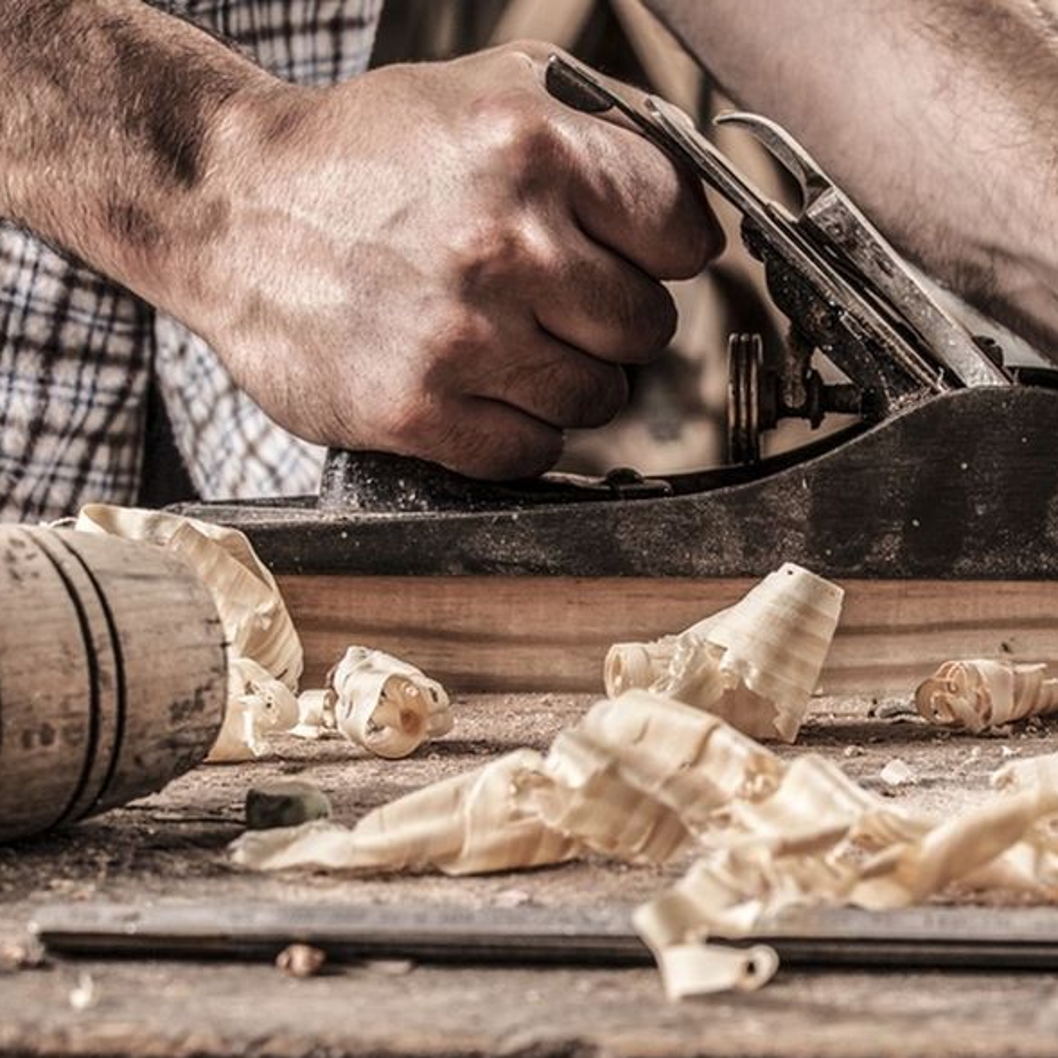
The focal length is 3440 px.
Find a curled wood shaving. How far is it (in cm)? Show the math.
Position in the image: (546, 802)
Edges: (241, 866), (775, 758)
Apparent size = √((775 − 241)² + (866 − 758)²) = 545 px
Physical size ≈ 11.2 cm
Distance from the camera = focal length × physical size ÷ apparent size = 3440 × 11.2 ÷ 545 = 70.7 cm
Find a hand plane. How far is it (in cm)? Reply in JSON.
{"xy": [877, 469], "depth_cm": 96.6}
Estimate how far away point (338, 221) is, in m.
0.951
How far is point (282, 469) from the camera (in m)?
1.181
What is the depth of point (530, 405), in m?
0.974
